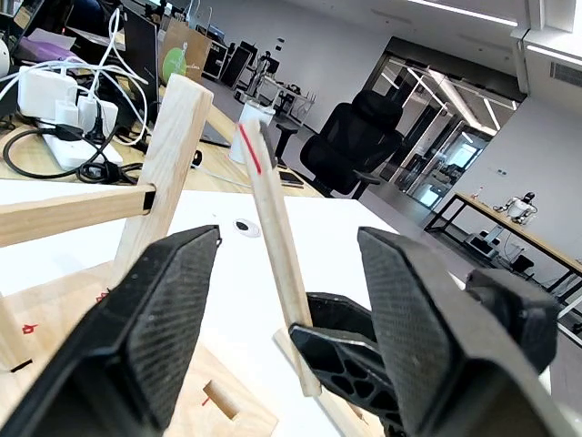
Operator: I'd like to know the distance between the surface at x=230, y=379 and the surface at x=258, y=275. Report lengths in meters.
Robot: It comes to 0.197 m.
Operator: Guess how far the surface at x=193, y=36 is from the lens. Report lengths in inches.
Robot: Roughly 43.8 in from the viewpoint.
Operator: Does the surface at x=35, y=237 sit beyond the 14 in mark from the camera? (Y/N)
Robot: N
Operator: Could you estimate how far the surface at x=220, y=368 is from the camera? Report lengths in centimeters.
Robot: Somewhere near 26.0 cm.
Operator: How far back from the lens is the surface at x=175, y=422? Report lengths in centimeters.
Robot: The depth is 20.9 cm.
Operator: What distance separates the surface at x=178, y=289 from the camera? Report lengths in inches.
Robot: Approximately 2.7 in.
